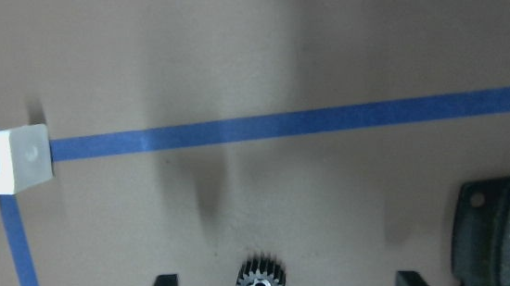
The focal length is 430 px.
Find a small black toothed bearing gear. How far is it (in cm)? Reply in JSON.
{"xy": [261, 279], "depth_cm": 18.6}
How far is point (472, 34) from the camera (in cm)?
16.3
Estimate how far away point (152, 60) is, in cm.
17.8
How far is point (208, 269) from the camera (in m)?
0.20
